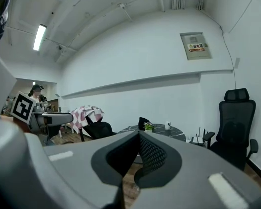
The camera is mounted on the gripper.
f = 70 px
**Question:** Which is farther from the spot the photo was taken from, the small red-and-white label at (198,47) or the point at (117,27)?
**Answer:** the point at (117,27)

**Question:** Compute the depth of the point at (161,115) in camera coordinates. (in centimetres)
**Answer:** 121.3 cm

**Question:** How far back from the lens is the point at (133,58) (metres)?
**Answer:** 1.170 m

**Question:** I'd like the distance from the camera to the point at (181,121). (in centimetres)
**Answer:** 106.9 cm

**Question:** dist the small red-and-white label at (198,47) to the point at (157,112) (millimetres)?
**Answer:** 1317 mm

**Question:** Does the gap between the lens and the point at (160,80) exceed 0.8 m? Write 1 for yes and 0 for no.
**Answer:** 1

